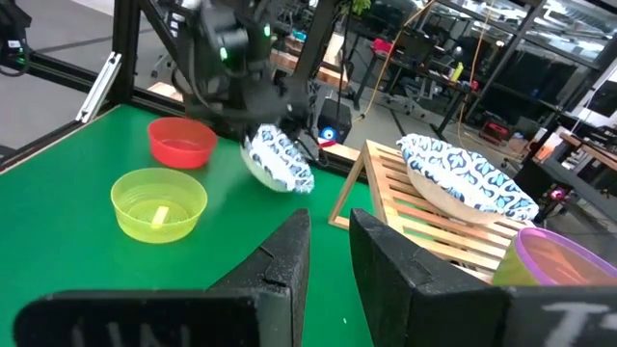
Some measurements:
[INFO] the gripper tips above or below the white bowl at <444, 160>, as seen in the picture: Below.
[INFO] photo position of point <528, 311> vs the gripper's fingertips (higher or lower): Lower.
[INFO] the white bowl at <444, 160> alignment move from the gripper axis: Right: 7 inches, down: 3 inches.
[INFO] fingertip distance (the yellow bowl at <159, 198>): 17 inches.
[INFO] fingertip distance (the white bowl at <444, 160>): 14 inches.
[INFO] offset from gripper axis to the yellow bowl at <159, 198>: Left: 9 inches, down: 6 inches.
